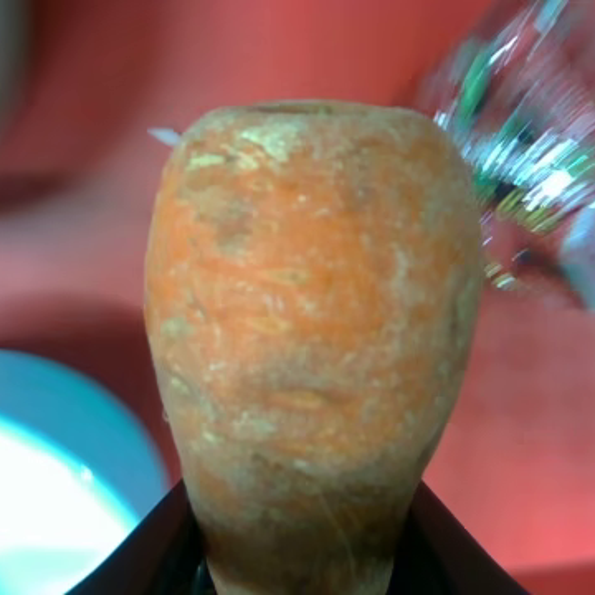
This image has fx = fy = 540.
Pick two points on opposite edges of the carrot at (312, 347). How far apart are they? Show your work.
True size ≈ 4.0 cm
Opposite edges: (152, 347), (468, 347)
Size in the image = 468 - 152 = 316 px
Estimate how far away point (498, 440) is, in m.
0.174
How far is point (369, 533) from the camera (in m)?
0.071
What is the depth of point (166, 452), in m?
0.174
